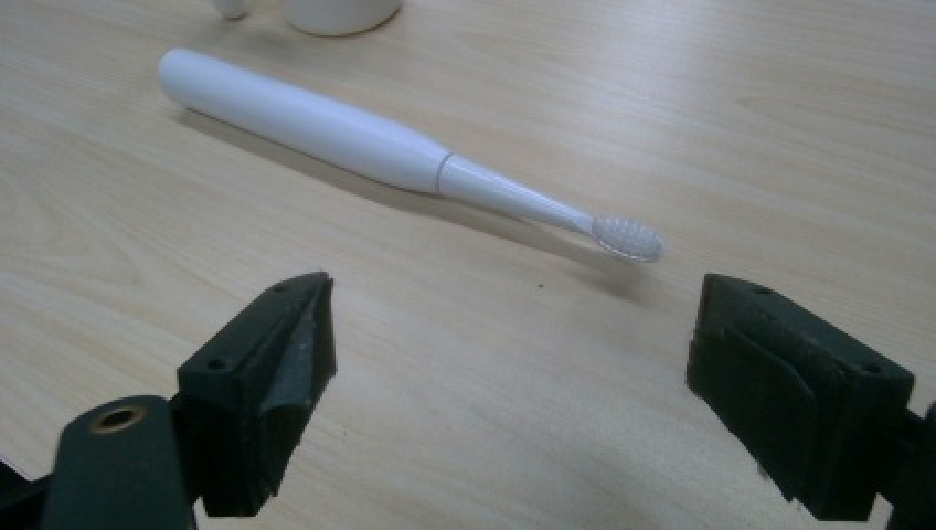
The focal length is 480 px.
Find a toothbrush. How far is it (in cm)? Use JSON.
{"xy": [352, 138], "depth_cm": 18.4}
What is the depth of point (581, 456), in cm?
13.3
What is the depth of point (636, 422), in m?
0.138
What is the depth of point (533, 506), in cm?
12.6
